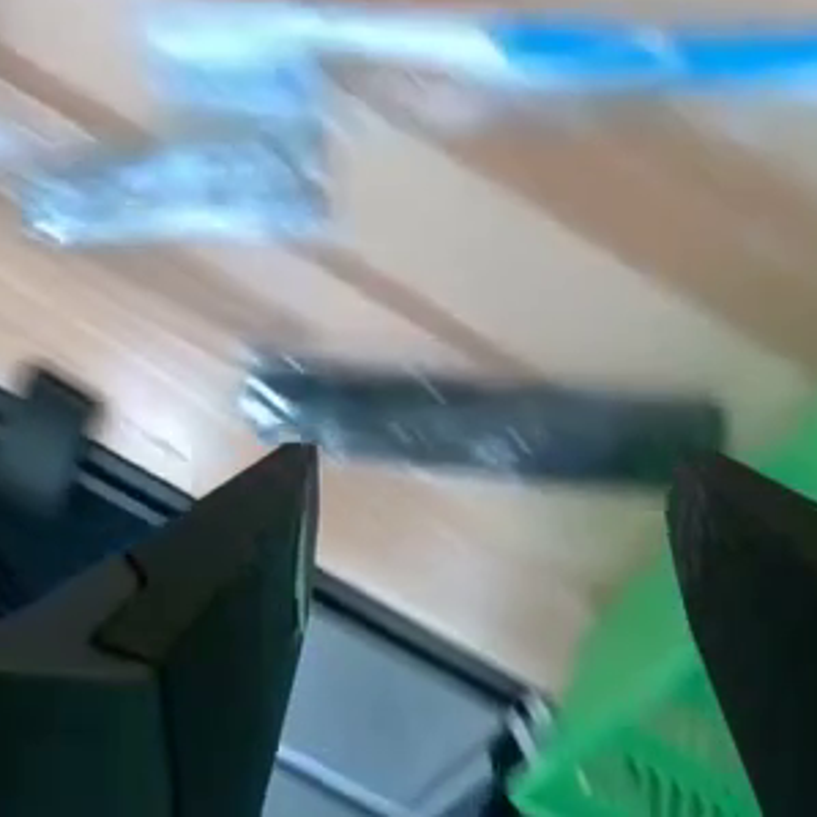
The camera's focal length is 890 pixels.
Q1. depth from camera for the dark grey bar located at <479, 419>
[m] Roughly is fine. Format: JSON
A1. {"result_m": 0.23}

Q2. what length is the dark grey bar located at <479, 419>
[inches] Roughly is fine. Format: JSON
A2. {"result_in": 5}

